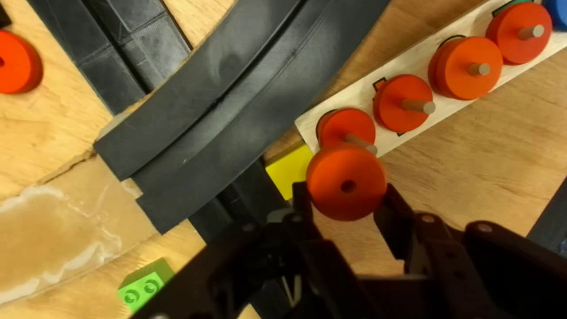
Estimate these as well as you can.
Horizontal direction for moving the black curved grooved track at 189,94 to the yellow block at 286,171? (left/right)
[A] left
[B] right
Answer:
[B] right
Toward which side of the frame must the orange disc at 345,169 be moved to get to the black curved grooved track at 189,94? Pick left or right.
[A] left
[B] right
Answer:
[A] left
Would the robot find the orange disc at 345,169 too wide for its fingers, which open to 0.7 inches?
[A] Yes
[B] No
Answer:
[A] Yes
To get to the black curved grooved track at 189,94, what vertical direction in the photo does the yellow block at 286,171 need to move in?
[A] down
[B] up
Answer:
[B] up
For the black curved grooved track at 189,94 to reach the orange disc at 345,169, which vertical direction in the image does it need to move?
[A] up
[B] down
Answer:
[B] down
